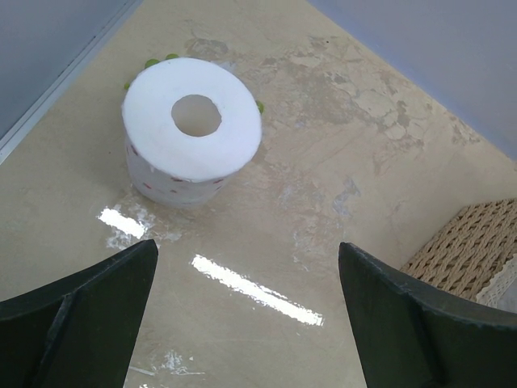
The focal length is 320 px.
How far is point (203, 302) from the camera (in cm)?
32.9
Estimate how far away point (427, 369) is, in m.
0.070
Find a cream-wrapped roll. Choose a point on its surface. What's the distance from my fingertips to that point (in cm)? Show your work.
Where the fingertips would meet: pixel (246, 248), depth ≈ 14.8 cm
Cream-wrapped roll: pixel (191, 116), depth ≈ 25.5 cm
Forward = object depth − fingertip depth = 25.5 − 14.8 = 10.7 cm
Right of the fingertips ≈ -5.1 cm
Down from the fingertips ≈ -8.9 cm
Distance = √(forward² + right² + down²) = √(10.7² + (-5.1)² + (-8.9)²) = 14.8 cm
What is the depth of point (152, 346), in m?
0.302
